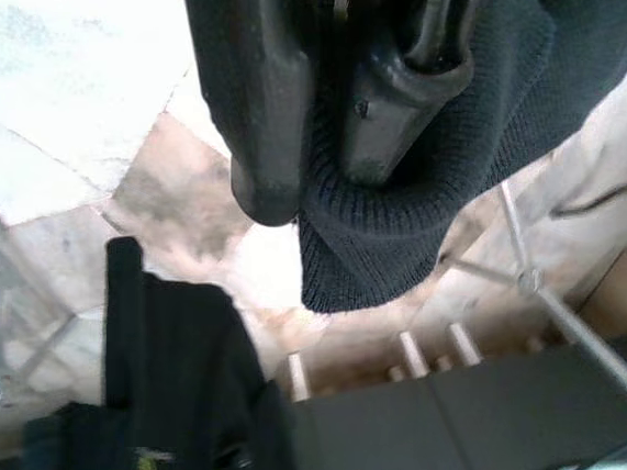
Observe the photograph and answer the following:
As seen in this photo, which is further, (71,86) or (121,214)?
(121,214)

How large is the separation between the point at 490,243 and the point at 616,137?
399 mm

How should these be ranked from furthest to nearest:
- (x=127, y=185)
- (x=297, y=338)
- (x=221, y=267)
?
(x=297, y=338)
(x=221, y=267)
(x=127, y=185)

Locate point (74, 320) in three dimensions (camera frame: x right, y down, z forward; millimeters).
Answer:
(-619, 221, 1103)

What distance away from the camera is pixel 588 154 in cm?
112.1

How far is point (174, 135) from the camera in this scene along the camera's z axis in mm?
826

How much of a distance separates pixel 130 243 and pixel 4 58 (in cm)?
35.1

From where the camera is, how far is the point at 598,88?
0.128 metres

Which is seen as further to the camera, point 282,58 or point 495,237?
point 495,237

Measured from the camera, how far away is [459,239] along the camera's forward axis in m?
1.240

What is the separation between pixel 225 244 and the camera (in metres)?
1.042

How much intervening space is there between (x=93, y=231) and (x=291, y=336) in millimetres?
696

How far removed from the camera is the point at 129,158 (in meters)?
0.835

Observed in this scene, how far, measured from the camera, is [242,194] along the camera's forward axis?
77 mm

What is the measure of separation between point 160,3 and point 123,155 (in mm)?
288

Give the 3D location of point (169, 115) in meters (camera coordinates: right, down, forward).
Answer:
(-0.264, -0.218, 0.800)

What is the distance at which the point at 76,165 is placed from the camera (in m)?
0.820

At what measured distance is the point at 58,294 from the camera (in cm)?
103.3

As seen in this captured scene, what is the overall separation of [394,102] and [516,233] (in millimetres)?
977

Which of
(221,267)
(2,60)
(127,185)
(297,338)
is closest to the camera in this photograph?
(2,60)

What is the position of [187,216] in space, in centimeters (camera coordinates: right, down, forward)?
(-27.8, -3.9, 95.8)

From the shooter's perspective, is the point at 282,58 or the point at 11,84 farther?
the point at 11,84

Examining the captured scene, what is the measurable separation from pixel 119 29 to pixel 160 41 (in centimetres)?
6.4
